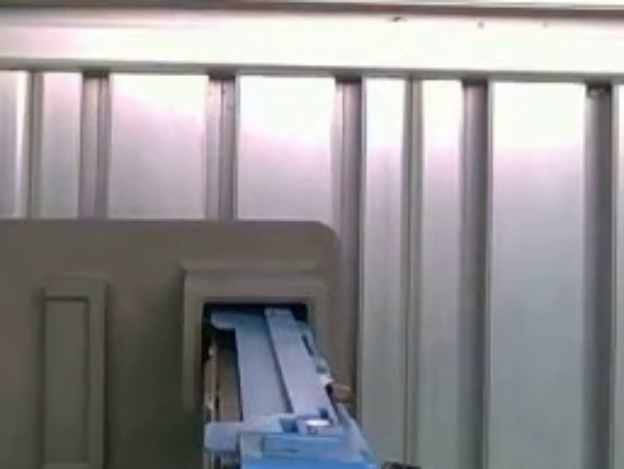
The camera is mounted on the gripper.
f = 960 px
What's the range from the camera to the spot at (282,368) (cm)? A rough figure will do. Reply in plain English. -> I'd estimate 20 centimetres.
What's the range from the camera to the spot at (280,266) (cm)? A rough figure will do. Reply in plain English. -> I'd estimate 29 centimetres.
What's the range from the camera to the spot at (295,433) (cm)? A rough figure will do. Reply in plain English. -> I'd estimate 16 centimetres.
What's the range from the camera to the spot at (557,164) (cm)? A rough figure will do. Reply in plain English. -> I'd estimate 31 centimetres.
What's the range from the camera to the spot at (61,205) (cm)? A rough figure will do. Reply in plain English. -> I'd estimate 29 centimetres.
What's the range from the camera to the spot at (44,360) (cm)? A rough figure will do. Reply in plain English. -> I'd estimate 28 centimetres.
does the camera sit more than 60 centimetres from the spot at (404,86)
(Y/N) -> N
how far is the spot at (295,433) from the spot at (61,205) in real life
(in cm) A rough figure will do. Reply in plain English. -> Roughly 16 centimetres.
